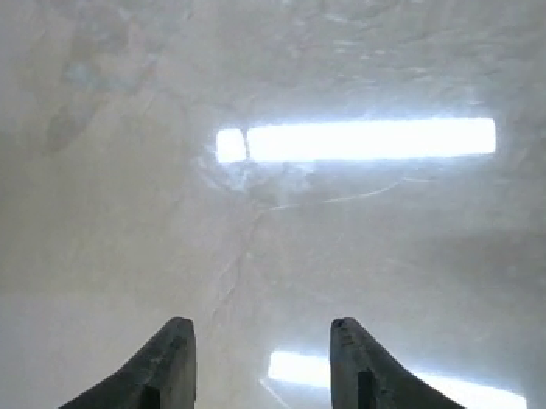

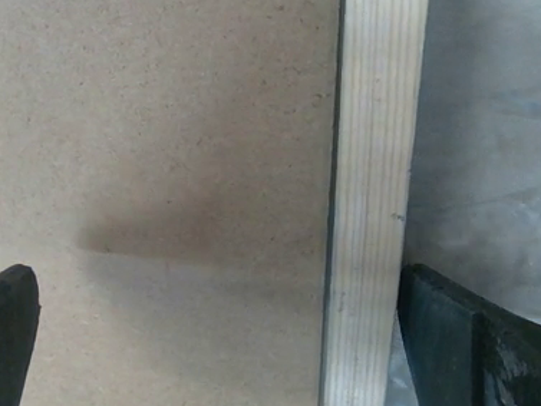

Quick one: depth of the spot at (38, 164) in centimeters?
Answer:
around 15.9 centimeters
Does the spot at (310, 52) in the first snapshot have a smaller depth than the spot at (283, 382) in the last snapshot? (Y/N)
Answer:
N
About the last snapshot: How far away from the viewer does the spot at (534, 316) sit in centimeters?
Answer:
around 15.3 centimeters
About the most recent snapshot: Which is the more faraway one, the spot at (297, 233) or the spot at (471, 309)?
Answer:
the spot at (297, 233)
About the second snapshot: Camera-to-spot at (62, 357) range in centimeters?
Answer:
around 18.2 centimeters
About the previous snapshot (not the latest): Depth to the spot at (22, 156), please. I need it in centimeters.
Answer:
around 27.7 centimeters
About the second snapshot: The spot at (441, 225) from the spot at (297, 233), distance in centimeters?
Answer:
around 3.3 centimeters
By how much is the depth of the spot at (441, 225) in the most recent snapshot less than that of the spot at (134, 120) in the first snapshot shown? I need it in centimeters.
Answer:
9.2 centimeters
